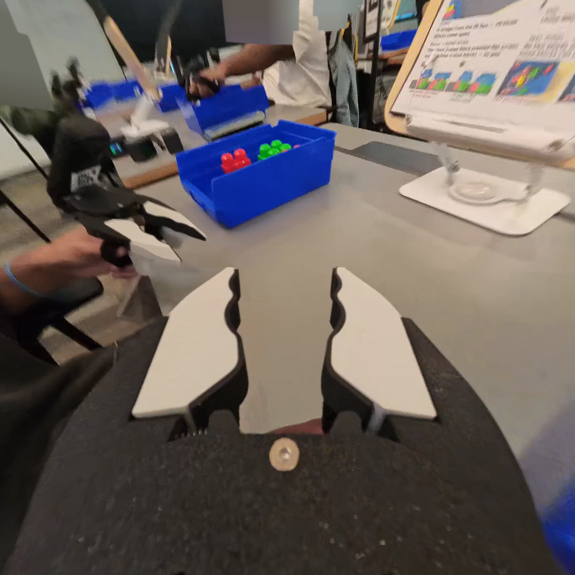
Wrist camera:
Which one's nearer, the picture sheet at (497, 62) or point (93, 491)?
point (93, 491)
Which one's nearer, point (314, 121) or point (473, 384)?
point (473, 384)
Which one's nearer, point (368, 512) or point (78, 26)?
point (368, 512)
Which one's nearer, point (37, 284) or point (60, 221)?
point (37, 284)
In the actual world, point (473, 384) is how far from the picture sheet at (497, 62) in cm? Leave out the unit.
39.5
